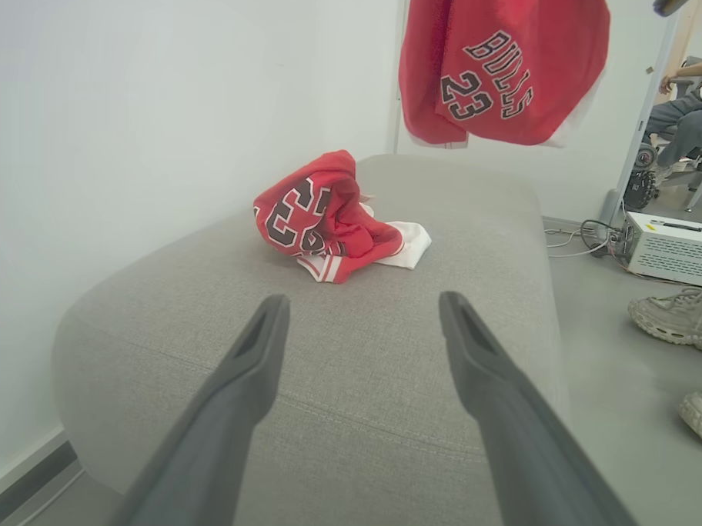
The camera depth at the spot at pixel (x=169, y=318) is 38 cm.
Compared with the spot at pixel (x=98, y=64), the spot at pixel (x=133, y=195) is farther from the lens by 11 cm.
The real-world distance between the spot at pixel (x=152, y=321) and the spot at pixel (x=169, y=318) is approximately 2 cm.
The camera sees the spot at pixel (x=637, y=227) at a depth of 114 cm.
The spot at pixel (x=98, y=64) and the spot at pixel (x=637, y=227) are 142 cm apart.
Seen from the camera, the spot at pixel (x=200, y=203) lies at a depth of 78 cm.
In camera coordinates, the spot at pixel (x=562, y=467) has a depth of 6 cm.
